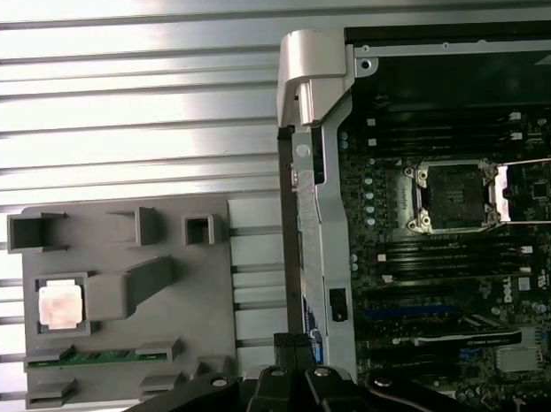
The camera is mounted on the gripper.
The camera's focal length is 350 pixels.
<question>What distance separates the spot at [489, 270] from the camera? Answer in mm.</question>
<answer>~360 millimetres.</answer>
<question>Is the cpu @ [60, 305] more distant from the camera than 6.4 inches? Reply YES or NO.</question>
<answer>YES.</answer>
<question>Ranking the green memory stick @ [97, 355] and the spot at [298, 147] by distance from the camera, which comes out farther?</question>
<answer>The green memory stick @ [97, 355].</answer>
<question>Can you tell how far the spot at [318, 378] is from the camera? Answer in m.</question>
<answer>~0.112 metres.</answer>
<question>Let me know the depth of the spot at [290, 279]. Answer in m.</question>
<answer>~0.360 metres.</answer>
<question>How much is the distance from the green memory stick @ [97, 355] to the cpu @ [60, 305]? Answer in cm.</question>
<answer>~6.3 centimetres.</answer>
